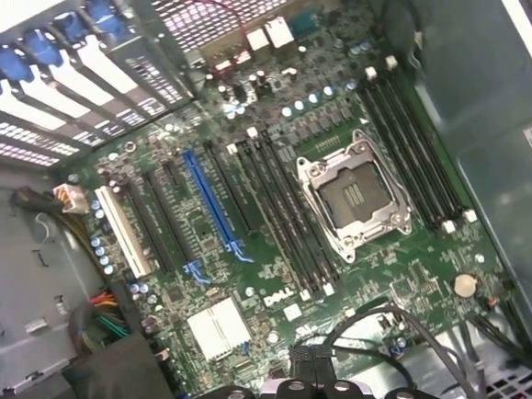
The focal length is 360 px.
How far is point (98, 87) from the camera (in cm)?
25.0
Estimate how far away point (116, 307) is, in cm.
30.2
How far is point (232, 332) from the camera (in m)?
0.312
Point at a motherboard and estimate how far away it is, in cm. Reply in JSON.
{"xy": [295, 201], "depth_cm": 32.0}
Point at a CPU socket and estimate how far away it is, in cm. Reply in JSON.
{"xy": [356, 197], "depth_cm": 32.1}
